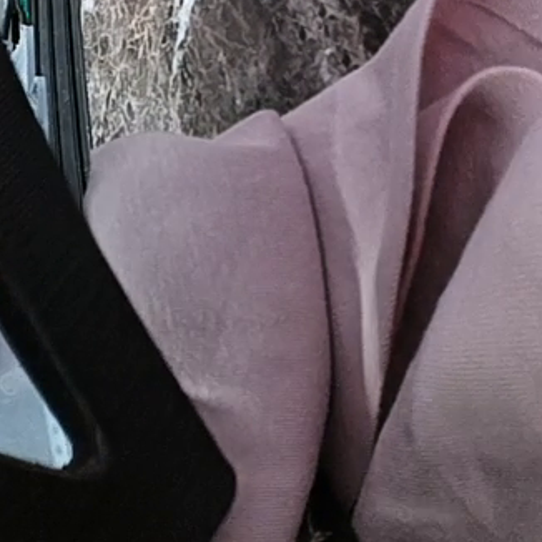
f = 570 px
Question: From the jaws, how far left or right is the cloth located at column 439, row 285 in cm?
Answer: It's 2.7 centimeters right.

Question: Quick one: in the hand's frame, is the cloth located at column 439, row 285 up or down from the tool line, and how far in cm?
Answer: Looks like 4.9 centimeters up.

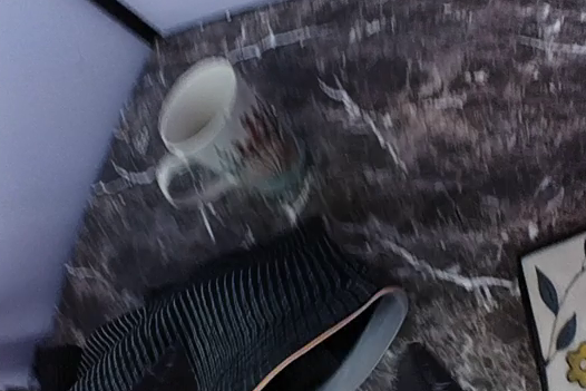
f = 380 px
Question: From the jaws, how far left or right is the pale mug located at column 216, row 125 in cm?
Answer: It's 6.4 centimeters left.

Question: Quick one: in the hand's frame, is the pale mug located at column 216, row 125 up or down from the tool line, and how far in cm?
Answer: Looks like 0.3 centimeters up.

